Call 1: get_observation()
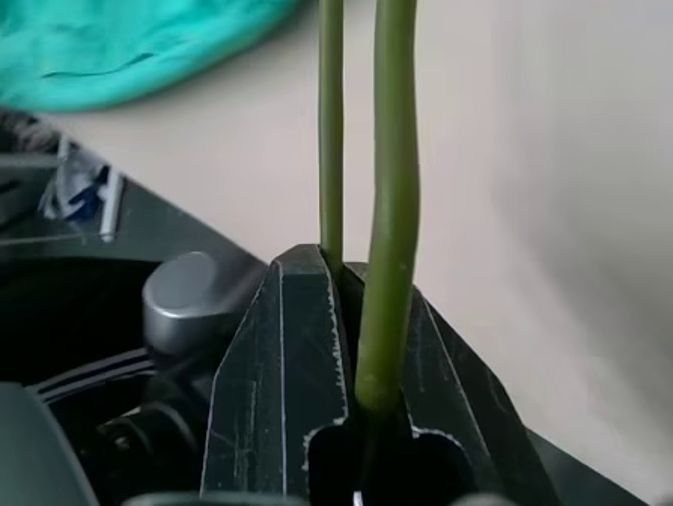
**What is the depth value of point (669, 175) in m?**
0.132m.

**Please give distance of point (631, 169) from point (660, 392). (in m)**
0.049m.

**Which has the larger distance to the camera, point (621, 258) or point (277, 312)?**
Point (621, 258).

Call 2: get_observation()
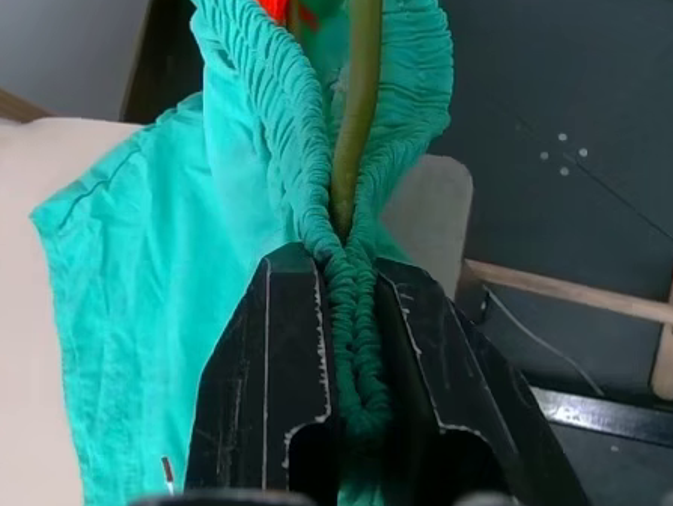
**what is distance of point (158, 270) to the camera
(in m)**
0.333m.

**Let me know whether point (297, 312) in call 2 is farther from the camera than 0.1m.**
Nope.

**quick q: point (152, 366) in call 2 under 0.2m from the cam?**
Nope.

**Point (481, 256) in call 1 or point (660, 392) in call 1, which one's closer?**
Point (660, 392) in call 1.

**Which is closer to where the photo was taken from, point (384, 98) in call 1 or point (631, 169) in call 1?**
Point (384, 98) in call 1.

